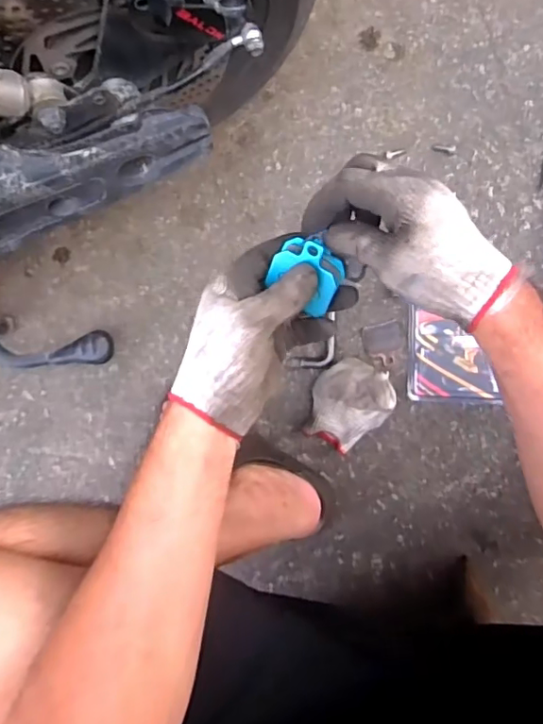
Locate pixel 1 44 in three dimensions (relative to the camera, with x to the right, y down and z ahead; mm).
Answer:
(-193, -234, 386)

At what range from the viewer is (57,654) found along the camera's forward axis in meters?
0.328

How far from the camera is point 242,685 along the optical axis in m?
0.428

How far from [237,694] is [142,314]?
0.478 m

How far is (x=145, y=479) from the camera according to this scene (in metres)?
0.350

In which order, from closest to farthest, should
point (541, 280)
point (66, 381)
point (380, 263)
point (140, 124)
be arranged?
point (380, 263) < point (140, 124) < point (541, 280) < point (66, 381)

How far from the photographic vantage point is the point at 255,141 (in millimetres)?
701

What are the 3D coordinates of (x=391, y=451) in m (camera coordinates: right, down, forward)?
(0.157, 0.108, 0.673)

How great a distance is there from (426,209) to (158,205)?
0.527 m

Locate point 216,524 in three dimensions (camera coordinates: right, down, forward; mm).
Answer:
(-31, 102, 374)

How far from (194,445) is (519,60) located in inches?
24.42

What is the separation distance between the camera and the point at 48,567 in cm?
39.7

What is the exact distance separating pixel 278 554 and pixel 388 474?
0.180 metres

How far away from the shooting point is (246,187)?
2.314ft

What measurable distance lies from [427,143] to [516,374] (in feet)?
1.413

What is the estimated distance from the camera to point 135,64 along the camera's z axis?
0.427m

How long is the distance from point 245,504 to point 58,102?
16.23 inches

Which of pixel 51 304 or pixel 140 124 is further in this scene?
pixel 51 304

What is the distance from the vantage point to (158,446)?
35.2 cm

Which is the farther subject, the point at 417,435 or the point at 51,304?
the point at 51,304

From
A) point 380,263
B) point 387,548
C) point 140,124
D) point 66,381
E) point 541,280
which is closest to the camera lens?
point 380,263

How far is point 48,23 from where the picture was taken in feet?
1.249

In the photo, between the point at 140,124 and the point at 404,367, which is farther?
the point at 404,367
